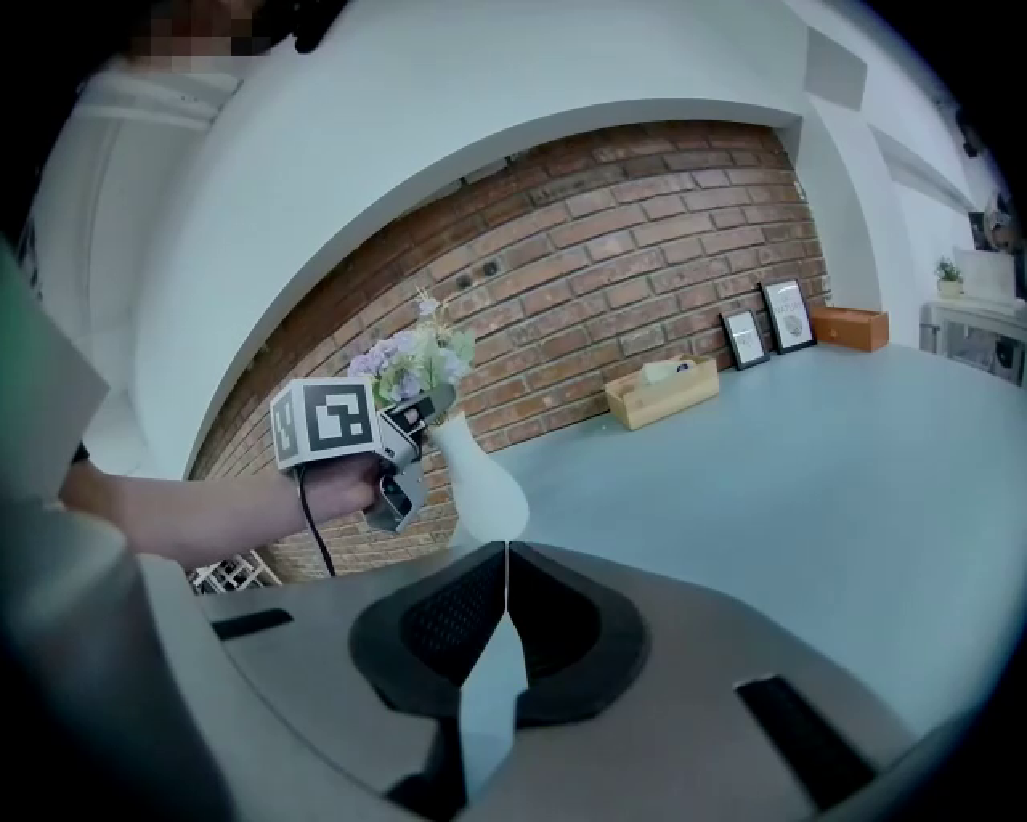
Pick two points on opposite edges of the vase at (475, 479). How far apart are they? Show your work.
True size: about 7.8 cm
Edges: (451, 487), (505, 470)
Size in pixels = sqrt((505 - 451)^2 + (487 - 470)^2) = 57 px
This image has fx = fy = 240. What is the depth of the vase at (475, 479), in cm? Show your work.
Depth = focal length * true size / size in pixels = 240 * 7.8 / 57 = 32.8 cm
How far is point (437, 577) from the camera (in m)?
0.071
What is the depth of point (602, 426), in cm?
55.5
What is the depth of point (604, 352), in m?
0.562
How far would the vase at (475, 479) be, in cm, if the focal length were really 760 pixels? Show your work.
Depth = focal length * true size / size in pixels = 760 * 7.8 / 57 = 104.0 cm
